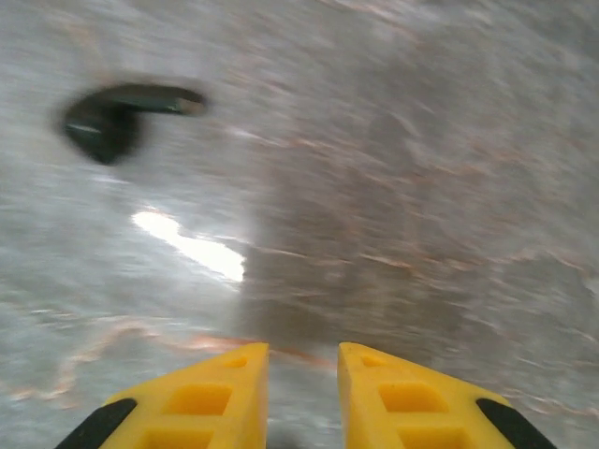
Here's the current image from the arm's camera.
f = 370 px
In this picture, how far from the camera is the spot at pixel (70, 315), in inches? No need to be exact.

4 inches.

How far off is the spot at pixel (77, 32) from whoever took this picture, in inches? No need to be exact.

3 inches.

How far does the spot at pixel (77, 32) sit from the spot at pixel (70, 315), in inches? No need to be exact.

3 inches.

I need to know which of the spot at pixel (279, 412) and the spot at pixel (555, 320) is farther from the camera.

The spot at pixel (279, 412).

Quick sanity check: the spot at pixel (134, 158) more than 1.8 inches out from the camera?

Yes.

